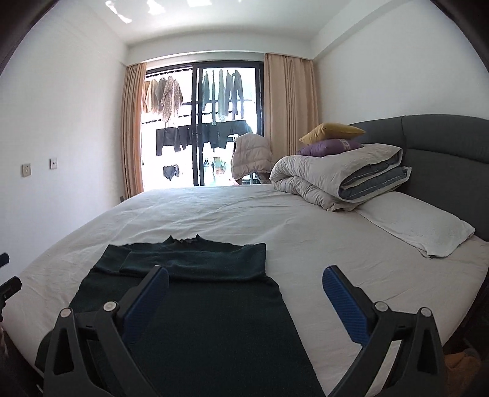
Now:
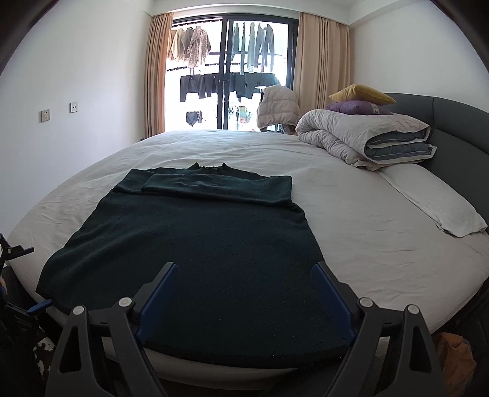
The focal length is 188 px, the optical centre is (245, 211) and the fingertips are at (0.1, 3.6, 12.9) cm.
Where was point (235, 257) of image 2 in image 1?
[213, 347]
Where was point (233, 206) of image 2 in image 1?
[207, 289]
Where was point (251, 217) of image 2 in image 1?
[225, 300]
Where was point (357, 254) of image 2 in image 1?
[335, 321]
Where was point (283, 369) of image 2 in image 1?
out of view
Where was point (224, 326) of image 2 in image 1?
out of view
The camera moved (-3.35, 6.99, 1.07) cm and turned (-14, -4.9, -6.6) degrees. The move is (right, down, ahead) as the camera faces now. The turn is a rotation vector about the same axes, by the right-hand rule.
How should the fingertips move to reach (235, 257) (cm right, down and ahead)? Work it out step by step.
In image 1: (213, 347)
Lens distortion: too large to triangulate
Depth by eye ~ 25.8 cm
Right of the camera ~ -1.4 cm
Down from the camera ~ 6.5 cm
From the fingertips = (right, down, depth) - fingertips = (-1.4, 6.5, 25.8) - (0.1, 3.6, 12.9) = (-1.5, 2.9, 12.9) cm
If I closed now, would that point be between the fingertips? no
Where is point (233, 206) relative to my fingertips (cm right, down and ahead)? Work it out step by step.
In image 1: (207, 289)
Lens distortion: too large to triangulate
Depth by eye ~ 38.5 cm
Right of the camera = (x - centre x) * depth / focal length = (233 - 245) * 38.5 / 188 = -2.5 cm
Down from the camera = (y - centre y) * depth / focal length = (206 - 211) * 38.5 / 188 = -1.0 cm
From the fingertips = (right, down, depth) - fingertips = (-2.5, -1.0, 38.5) - (0.1, 3.6, 12.9) = (-2.6, -4.6, 25.6) cm
If I closed now, would that point be between the fingertips? no
